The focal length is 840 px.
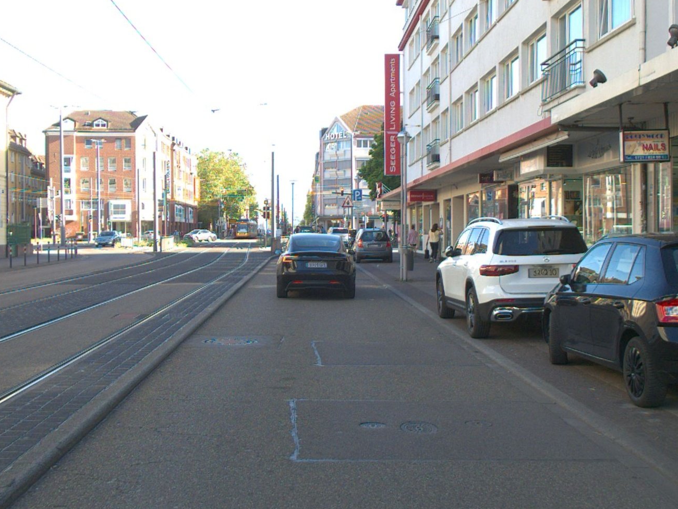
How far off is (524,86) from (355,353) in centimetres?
1690

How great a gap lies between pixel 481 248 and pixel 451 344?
71.4 inches

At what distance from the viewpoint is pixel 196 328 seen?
1275 cm

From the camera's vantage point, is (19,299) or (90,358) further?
(19,299)

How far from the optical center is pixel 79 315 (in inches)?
563

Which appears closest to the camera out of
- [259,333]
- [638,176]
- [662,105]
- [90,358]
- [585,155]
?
[90,358]

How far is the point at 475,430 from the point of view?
6609 mm

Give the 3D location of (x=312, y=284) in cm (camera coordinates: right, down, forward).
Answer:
(-59, 63, 1864)

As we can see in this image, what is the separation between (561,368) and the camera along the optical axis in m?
9.44

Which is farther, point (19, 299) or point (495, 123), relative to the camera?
point (495, 123)

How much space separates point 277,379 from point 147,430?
2.35m

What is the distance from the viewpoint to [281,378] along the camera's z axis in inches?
346

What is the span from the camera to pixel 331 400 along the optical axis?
7.70 m

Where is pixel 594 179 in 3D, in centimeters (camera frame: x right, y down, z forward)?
(594, -166, 1969)

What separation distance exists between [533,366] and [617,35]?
34.8ft

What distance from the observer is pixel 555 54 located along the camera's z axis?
2201 centimetres

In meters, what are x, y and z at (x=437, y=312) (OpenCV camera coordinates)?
(1.81, 1.03, 15.60)

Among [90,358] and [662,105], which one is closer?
[90,358]

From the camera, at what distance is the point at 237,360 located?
9.90m

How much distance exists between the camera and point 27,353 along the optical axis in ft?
32.1

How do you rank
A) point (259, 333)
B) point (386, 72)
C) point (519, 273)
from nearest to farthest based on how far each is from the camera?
point (519, 273)
point (259, 333)
point (386, 72)

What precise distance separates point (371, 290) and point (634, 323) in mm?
14346

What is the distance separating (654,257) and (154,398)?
4.64m
